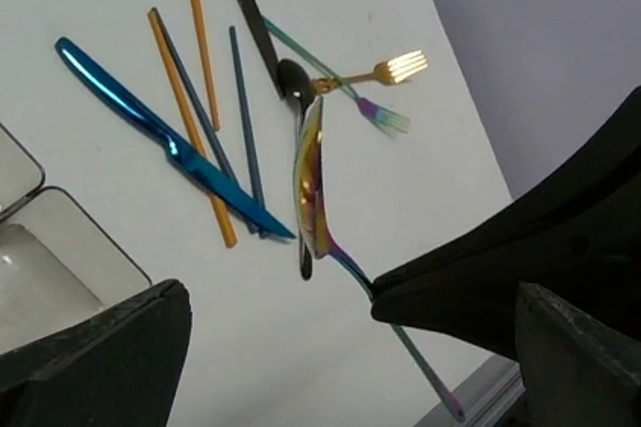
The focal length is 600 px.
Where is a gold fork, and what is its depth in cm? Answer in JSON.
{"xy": [390, 71], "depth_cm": 66.3}
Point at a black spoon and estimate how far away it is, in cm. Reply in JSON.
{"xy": [296, 85], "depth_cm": 54.1}
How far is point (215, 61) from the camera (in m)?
0.487
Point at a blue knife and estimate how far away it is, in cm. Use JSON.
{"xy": [114, 94], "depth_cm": 40.2}
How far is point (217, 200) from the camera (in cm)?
44.4
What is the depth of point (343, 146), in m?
0.575
